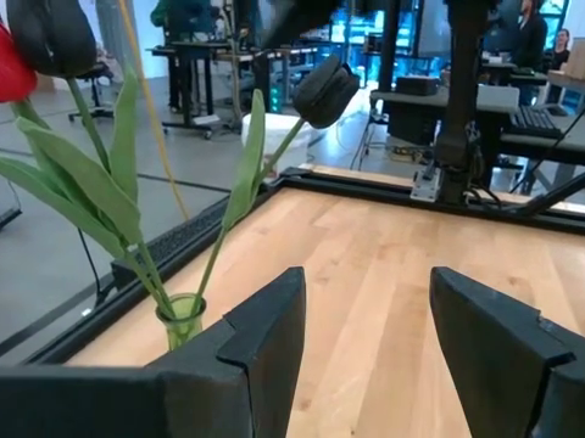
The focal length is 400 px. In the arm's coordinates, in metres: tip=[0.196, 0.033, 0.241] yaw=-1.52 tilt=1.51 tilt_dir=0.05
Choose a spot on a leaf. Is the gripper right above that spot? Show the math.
Leaf: at (14, 169)
Where the gripper would land: below the picture
Error right in the picture ≈ -0.181 m
Error up in the picture ≈ 0.108 m
Picture right, in the arm's axes = (cos(yaw), sin(yaw)) = (cos(-1.52), sin(-1.52)) = (0.051, -0.999)
Picture up, in the arm's axes = (-sin(yaw), cos(yaw)) = (0.999, 0.051)
Move = error right * picture right + error up * picture up = -0.181 * (0.051, -0.999) + 0.108 * (0.999, 0.051) = (0.099, 0.186) m
Goal = tip + move = (0.196, 0.033) + (0.099, 0.186) = (0.295, 0.219) m
Distance to move = sqrt(0.099^2 + 0.186^2) = 0.211 m
Lined up (within 0.02 m)? 0.211 >= 0.02, so no
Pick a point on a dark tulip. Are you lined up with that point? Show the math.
Dark tulip: at (51, 31)
Where the gripper would land: below the picture
Error right in the picture ≈ -0.161 m
Error up in the picture ≈ 0.131 m
Picture right, in the arm's axes = (cos(yaw), sin(yaw)) = (cos(-1.52), sin(-1.52)) = (0.051, -0.999)
Picture up, in the arm's axes = (-sin(yaw), cos(yaw)) = (0.999, 0.051)
Move = error right * picture right + error up * picture up = -0.161 * (0.051, -0.999) + 0.131 * (0.999, 0.051) = (0.123, 0.168) m
Goal = tip + move = (0.196, 0.033) + (0.123, 0.168) = (0.319, 0.201) m
Distance to move = sqrt(0.123^2 + 0.168^2) = 0.208 m
Lined up (within 0.02 m)? 0.208 >= 0.02, so no
